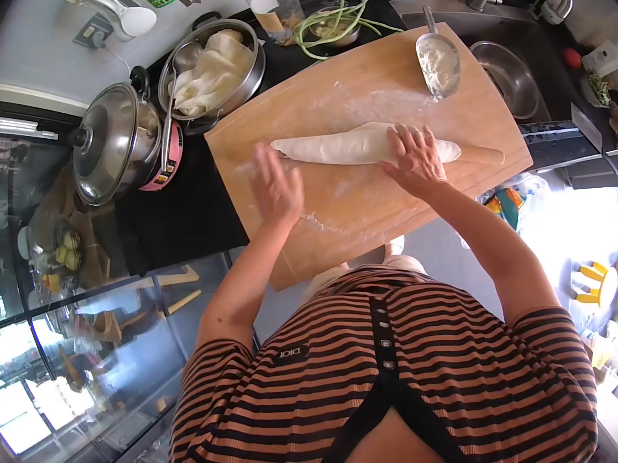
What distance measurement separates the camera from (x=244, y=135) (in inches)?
19.30

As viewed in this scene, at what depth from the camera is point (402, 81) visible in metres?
0.421

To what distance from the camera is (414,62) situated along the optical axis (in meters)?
0.403

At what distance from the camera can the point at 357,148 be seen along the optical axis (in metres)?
0.417

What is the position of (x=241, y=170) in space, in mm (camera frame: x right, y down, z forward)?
(-137, -125, 488)

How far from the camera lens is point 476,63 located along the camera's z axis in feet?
1.217

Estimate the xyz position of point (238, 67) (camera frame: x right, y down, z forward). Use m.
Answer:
(-0.155, -0.357, 0.447)

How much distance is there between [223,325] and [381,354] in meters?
0.217

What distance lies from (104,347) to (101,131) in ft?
5.197

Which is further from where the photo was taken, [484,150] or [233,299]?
[484,150]

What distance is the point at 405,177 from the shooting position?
0.396 meters

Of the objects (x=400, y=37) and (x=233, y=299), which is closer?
(x=233, y=299)

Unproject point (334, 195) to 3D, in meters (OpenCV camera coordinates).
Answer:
(0.049, -0.067, 0.472)

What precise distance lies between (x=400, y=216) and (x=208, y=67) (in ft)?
1.777

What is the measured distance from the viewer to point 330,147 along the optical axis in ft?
1.395

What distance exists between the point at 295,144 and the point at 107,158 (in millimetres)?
387

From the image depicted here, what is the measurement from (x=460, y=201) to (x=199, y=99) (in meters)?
0.537

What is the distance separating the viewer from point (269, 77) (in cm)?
52.6

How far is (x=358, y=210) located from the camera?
46.7 cm

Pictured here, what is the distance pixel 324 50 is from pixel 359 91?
0.137 meters
